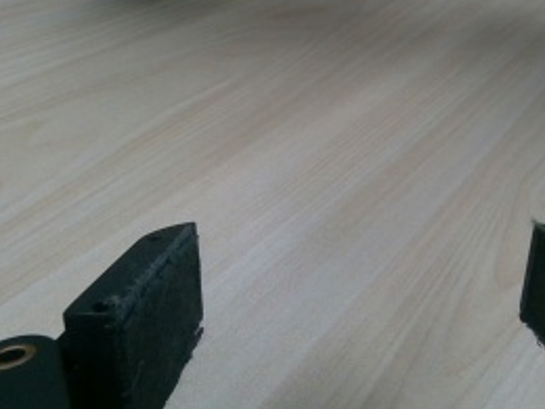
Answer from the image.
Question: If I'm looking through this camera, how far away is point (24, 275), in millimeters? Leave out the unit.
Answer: 160

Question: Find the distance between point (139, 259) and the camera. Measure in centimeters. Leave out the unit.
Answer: 8.4

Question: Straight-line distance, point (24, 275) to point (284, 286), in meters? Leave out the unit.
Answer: 0.086

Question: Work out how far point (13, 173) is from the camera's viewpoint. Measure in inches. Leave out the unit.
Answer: 7.5

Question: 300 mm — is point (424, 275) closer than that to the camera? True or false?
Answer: True

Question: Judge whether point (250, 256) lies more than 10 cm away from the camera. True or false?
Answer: True

